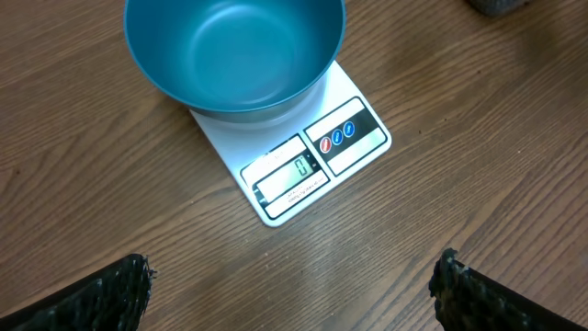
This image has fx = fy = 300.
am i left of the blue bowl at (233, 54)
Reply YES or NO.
NO

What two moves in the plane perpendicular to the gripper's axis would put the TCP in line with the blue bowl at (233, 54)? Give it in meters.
0.059m to the left, 0.043m up

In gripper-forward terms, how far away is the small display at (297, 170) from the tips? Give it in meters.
0.182m

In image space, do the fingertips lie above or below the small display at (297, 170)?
below

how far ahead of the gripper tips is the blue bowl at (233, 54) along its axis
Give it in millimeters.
233mm

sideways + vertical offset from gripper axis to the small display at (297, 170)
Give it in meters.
0.002m to the right, 0.056m down

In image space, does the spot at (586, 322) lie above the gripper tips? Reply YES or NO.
NO

